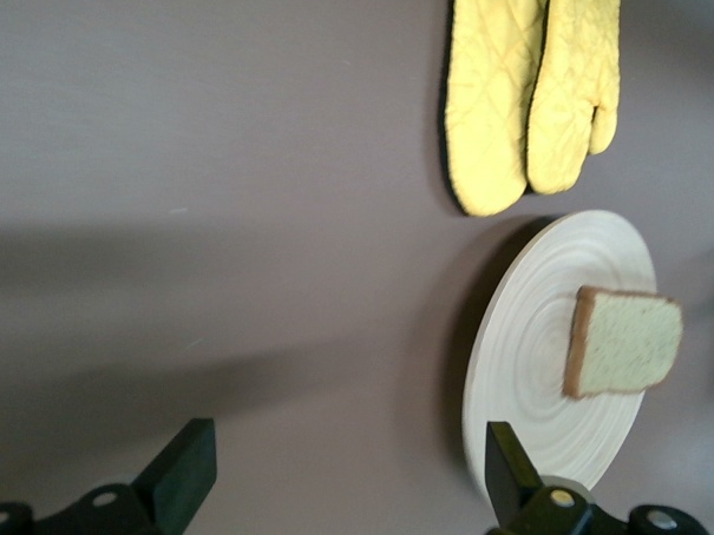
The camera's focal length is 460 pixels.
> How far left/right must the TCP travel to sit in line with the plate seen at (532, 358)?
Right by 15.1cm.
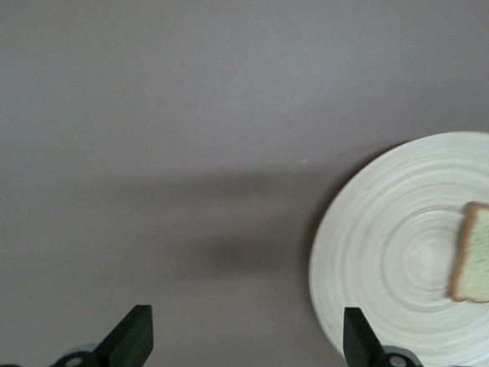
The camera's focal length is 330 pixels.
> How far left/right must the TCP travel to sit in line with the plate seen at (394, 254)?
Right by 15.3cm.
